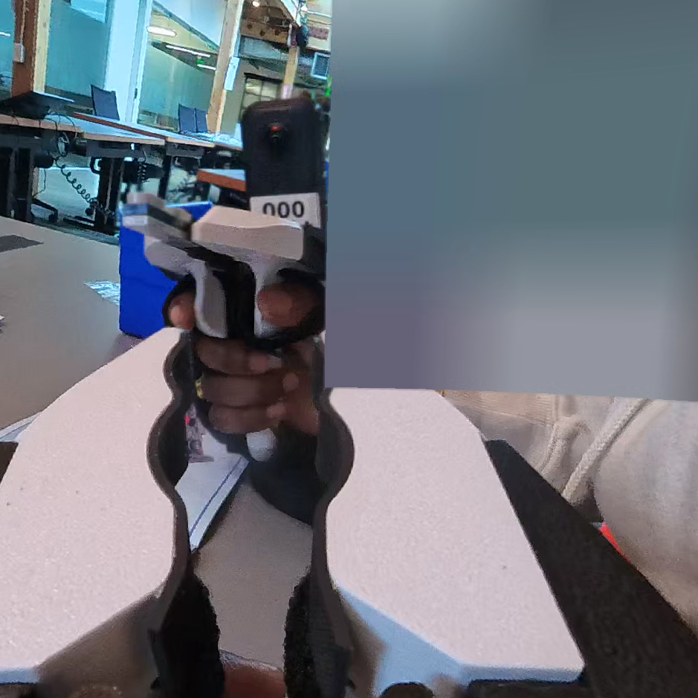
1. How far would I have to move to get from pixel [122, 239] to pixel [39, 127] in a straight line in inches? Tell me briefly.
The direct distance between pixel [122, 239] and pixel [39, 127] works out to 103.6 inches.
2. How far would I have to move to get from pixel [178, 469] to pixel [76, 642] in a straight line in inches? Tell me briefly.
The direct distance between pixel [178, 469] and pixel [76, 642] works out to 1.7 inches.
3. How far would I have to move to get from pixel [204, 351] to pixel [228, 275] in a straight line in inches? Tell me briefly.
The direct distance between pixel [204, 351] and pixel [228, 275] works out to 1.5 inches.
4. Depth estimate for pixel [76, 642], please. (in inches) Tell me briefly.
The estimated depth of pixel [76, 642] from the camera is 2.3 inches.
